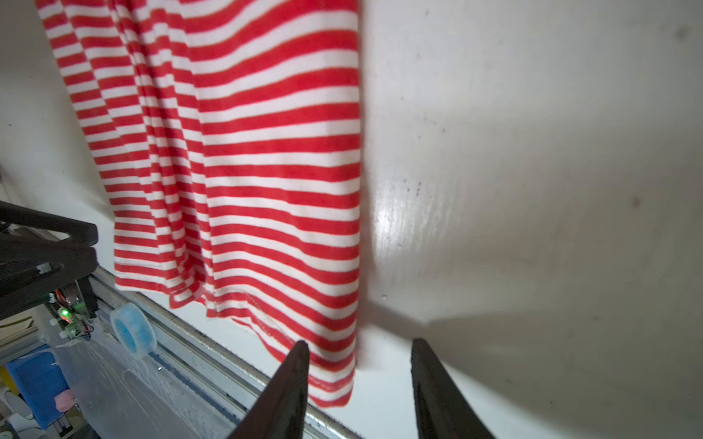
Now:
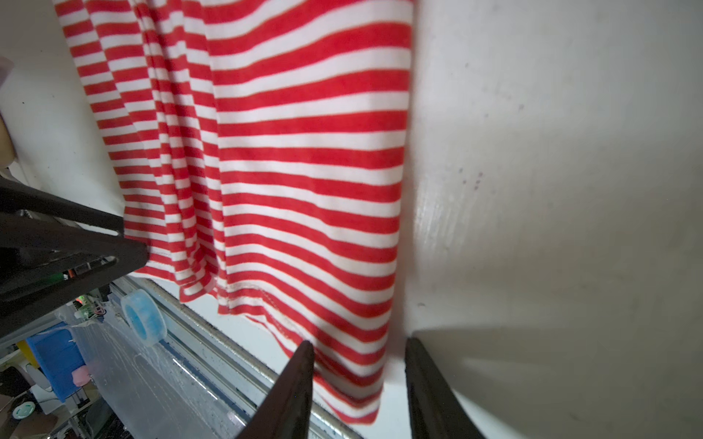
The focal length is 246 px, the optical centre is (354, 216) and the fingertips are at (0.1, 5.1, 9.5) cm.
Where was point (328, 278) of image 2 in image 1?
[303, 277]
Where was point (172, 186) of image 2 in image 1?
[159, 191]
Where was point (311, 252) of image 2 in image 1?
[288, 255]
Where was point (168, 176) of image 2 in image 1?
[156, 181]
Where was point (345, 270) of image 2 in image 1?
[317, 268]
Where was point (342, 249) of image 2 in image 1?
[313, 251]
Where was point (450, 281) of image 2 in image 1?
[405, 273]
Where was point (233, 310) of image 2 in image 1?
[221, 313]
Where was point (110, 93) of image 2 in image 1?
[95, 101]
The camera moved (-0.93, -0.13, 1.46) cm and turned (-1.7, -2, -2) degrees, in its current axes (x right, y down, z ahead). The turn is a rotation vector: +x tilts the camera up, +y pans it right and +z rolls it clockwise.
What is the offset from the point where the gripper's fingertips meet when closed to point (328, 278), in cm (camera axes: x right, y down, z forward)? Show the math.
Same point in image 1: (303, 277)
Lens distortion: small
Without the rotation = (303, 277) rotated by (1.7, 2, 2) degrees = (310, 267)
Shift in x = 310 − 328 = -18 px
Pixels from centre = 310 − 354 = -44 px
Depth = (focal length × move right − pixels from centre × move ahead) / shift = (246 × (-0.93) − (-44) × 1.46) / (-18) = (-228.78 − (-64.24)) / (-18) = -164.54 / (-18) = 9.1 cm
Right of the camera = (x − centre x) × depth / focal length = (328 − 354) × 9.1 / 246 = -1.0 cm
Down from the camera = (y − centre y) × depth / focal length = (278 − 216) × 9.1 / 246 = 2.3 cm
From the fingertips = (right, down, depth) − fingertips = (-1.0, 2.3, 9.1) − (0.1, 5.1, 9.5) = (-1.1, -2.8, -0.4) cm
Between the fingers? no
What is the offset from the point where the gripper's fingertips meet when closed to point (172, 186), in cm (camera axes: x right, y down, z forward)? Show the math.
Same point in image 1: (159, 191)
Lens distortion: small
Without the rotation = (159, 191) rotated by (1.7, 2, 2) degrees = (173, 178)
Shift in y = 178 − 186 = -8 px, too small to triangulate
Depth by eye ≈ 12.7 cm
Right of the camera = (x − centre x) × depth / focal length = (172 − 354) × 12.7 / 246 = -9.4 cm
Down from the camera = (y − centre y) × depth / focal length = (186 − 216) × 12.7 / 246 = -1.5 cm
From the fingertips = (right, down, depth) − fingertips = (-9.4, -1.5, 12.7) − (0.1, 5.1, 9.5) = (-9.5, -6.6, 3.2) cm
Between the fingers? no
